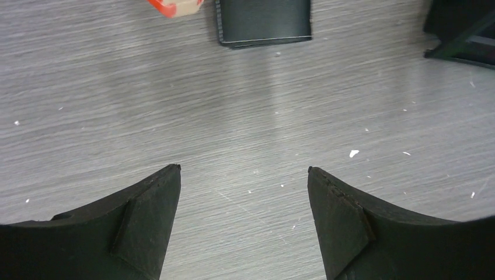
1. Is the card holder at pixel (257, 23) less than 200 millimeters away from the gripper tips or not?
yep
